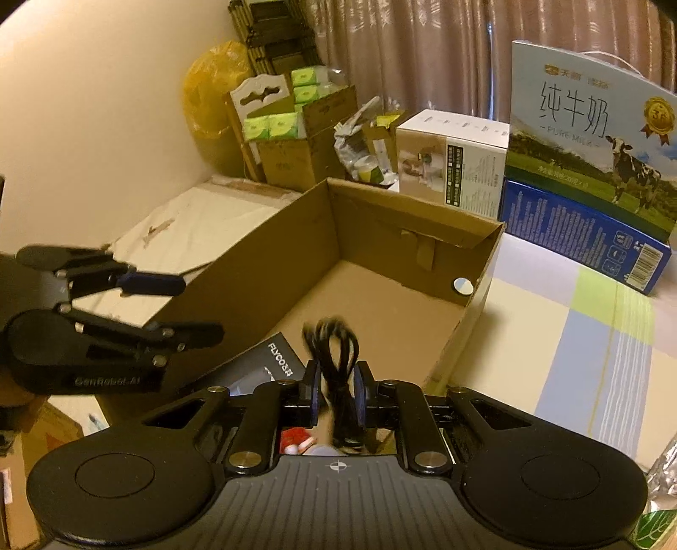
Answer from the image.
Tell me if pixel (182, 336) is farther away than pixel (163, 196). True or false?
False.
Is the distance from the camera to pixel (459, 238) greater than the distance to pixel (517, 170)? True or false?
False.
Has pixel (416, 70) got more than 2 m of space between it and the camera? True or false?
False.
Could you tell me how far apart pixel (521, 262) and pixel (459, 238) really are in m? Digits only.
0.172
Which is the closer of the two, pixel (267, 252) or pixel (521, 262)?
pixel (267, 252)
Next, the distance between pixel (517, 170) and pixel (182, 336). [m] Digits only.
0.436
